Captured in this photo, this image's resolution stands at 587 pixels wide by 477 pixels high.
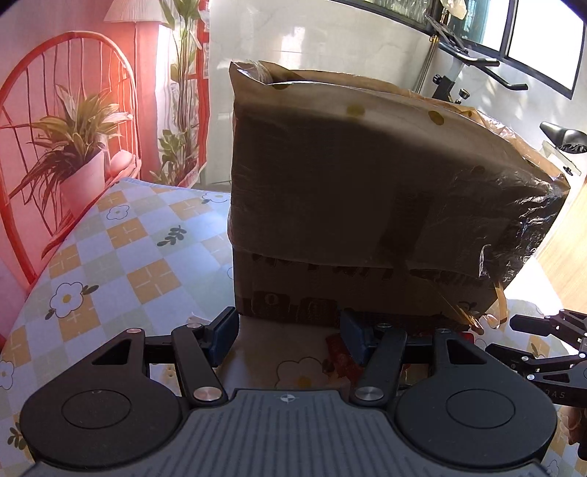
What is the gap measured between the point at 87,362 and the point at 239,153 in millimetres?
139

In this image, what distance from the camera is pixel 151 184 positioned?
462mm

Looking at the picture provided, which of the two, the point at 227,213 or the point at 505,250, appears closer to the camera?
the point at 505,250

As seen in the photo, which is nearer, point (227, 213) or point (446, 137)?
point (446, 137)

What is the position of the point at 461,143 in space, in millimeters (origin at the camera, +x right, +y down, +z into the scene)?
(104, -64, 132)

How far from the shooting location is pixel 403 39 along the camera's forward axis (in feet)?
3.55

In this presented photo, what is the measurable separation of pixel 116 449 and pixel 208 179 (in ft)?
4.35

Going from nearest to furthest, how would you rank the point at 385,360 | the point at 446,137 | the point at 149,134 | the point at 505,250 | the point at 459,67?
the point at 385,360, the point at 446,137, the point at 505,250, the point at 149,134, the point at 459,67

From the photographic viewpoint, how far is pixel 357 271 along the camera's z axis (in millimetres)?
223

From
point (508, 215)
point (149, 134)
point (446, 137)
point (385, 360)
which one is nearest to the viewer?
point (385, 360)

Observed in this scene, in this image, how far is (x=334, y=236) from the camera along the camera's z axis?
0.634 ft

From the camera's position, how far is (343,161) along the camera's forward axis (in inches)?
6.08

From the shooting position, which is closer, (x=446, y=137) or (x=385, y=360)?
(x=385, y=360)

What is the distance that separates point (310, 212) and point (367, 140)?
6.2 cm

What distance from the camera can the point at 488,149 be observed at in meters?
0.13

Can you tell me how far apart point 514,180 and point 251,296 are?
0.24 metres

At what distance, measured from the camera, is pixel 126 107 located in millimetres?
462

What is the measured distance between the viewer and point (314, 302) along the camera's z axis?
0.832ft

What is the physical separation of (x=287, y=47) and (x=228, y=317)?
128.3cm

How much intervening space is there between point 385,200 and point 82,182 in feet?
1.64

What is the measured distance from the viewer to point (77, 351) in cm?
21.6

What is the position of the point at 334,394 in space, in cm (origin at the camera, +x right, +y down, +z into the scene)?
(1.1, 3.6, 6.1)

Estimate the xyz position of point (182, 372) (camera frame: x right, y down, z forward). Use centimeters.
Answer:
(-3.1, 3.5, 7.0)
